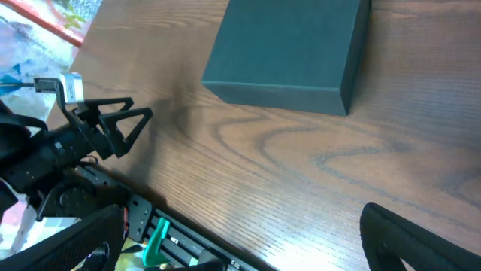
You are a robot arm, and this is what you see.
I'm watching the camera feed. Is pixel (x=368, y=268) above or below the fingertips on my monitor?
Pixel (x=368, y=268) appears below the fingertips in the camera image.
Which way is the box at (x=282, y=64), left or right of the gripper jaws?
Easy: right.
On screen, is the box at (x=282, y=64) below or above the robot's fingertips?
In the picture, the box at (x=282, y=64) is above the robot's fingertips.
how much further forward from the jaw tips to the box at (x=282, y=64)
25 cm forward.
